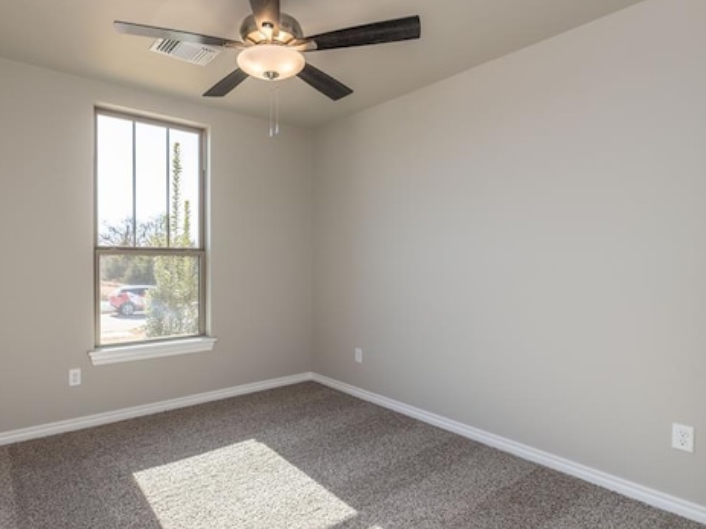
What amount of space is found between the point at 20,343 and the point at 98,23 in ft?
6.85

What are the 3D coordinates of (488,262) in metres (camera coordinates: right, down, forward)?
(0.88, -0.01, 3.03)

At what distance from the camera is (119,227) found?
3.20 meters

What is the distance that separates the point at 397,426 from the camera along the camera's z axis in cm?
324

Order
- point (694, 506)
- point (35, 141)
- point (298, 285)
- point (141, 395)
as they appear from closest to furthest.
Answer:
1. point (694, 506)
2. point (35, 141)
3. point (141, 395)
4. point (298, 285)

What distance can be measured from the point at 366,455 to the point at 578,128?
2292 millimetres

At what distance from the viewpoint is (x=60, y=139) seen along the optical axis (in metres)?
2.86

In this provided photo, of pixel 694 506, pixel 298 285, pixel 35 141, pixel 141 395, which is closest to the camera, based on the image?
pixel 694 506

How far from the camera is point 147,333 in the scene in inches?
132

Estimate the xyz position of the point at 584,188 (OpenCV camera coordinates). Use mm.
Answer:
(1274, -424, 2603)

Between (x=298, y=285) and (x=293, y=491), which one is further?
(x=298, y=285)

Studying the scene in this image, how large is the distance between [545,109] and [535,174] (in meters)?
0.39

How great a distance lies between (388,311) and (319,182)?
149 centimetres

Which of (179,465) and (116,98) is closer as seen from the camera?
(179,465)

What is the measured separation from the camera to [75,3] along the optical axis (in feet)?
7.01

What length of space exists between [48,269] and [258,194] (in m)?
1.82

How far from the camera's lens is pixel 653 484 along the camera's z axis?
7.77 ft

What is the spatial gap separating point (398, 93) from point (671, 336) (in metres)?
2.37

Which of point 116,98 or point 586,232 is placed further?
point 116,98

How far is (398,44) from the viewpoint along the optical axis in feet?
8.88

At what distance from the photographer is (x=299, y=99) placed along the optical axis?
11.6 feet

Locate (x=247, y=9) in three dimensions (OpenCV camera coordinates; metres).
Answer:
(-0.57, -1.36, 2.30)

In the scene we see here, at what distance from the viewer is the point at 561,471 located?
265 cm
